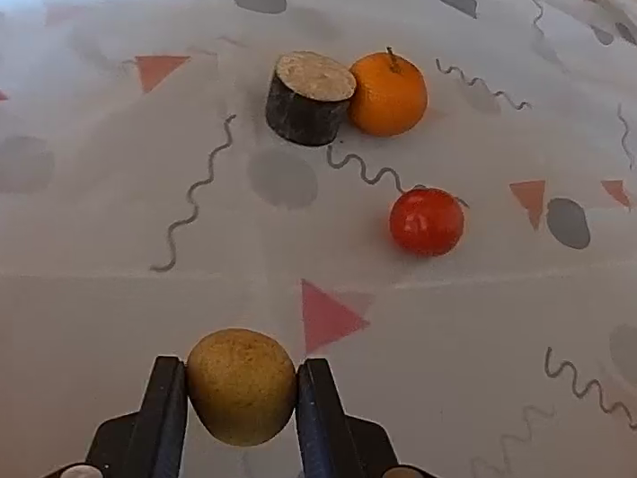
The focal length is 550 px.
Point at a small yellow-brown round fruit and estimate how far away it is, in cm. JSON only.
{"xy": [243, 399], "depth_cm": 10.4}
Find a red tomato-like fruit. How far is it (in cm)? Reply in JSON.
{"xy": [425, 221], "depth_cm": 19.9}
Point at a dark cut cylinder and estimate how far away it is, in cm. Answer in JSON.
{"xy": [311, 98], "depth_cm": 21.7}
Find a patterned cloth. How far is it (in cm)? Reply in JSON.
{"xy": [64, 305], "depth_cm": 16.7}
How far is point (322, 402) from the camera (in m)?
0.095
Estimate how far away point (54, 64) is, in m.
0.228
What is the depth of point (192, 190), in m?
0.206
